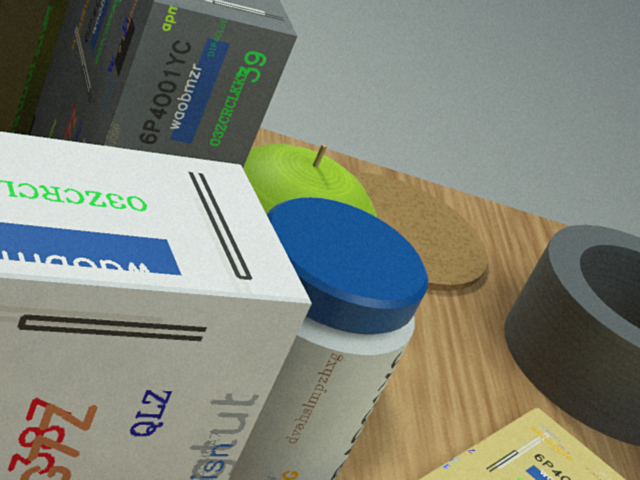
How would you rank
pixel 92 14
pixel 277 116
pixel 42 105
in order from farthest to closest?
pixel 277 116 > pixel 42 105 > pixel 92 14

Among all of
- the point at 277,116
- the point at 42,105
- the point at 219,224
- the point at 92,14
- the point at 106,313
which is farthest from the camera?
the point at 277,116

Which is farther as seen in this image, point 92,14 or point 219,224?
point 92,14

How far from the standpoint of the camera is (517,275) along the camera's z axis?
69.0cm

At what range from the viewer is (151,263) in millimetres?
306

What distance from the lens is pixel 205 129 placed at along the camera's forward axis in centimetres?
39.0

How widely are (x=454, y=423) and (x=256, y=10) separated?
0.244m

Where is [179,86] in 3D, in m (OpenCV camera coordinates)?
(-0.040, -0.044, 0.379)

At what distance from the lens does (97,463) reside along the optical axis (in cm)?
32.8

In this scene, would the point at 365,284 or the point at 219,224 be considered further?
the point at 365,284

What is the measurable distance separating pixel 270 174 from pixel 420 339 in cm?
12.5

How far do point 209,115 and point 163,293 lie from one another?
0.100 meters

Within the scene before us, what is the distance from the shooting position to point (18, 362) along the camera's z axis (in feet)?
0.979

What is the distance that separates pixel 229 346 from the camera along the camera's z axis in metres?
0.318

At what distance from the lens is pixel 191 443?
1.100 feet

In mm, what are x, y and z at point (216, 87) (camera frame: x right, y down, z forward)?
(-30, -44, 382)

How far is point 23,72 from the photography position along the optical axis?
469 mm

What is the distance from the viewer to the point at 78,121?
41.8 centimetres

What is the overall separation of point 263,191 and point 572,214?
8.586 feet

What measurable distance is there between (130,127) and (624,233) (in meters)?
0.352

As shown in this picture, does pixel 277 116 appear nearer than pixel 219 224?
No

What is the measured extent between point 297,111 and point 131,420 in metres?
2.661

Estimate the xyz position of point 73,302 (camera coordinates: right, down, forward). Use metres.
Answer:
(-0.055, 0.014, 0.293)
